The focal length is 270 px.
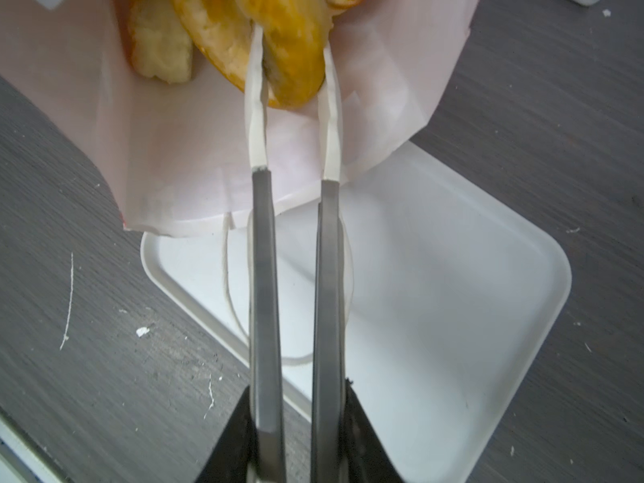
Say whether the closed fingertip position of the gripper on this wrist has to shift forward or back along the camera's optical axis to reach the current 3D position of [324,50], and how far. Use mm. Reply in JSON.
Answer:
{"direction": "forward", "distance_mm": 42}

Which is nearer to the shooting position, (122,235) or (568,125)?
(122,235)

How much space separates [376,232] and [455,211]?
0.07 metres

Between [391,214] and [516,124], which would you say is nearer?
[391,214]

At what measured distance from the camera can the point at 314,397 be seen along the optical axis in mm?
75

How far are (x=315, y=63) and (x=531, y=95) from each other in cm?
24.1

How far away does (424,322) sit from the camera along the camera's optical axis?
8.96 inches

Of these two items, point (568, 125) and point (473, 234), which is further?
point (568, 125)

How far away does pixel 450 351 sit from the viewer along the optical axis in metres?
0.23

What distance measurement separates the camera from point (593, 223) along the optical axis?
251 millimetres

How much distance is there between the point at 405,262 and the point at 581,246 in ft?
0.49

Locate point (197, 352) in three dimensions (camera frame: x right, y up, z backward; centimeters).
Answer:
(-10.6, -8.8, -21.9)

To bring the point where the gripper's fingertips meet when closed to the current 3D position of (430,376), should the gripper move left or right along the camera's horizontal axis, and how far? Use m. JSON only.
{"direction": "right", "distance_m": 0.094}

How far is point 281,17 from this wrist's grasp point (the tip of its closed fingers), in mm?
146

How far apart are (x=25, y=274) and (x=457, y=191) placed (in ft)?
1.29

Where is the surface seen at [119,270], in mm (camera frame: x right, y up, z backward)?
(-182, -24, -227)

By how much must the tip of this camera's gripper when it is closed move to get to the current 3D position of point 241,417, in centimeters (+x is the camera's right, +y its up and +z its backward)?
(-1.3, 0.4, 1.8)

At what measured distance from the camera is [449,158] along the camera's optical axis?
25.5 cm

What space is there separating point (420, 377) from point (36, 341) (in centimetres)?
32.9

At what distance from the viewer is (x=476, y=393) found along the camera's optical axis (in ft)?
0.72

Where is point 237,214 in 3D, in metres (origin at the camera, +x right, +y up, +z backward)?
(-0.062, 0.018, -0.190)

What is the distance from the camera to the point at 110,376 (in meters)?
0.21

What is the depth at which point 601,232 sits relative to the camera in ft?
0.82

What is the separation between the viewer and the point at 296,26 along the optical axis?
122 mm

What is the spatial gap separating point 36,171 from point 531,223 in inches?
17.67
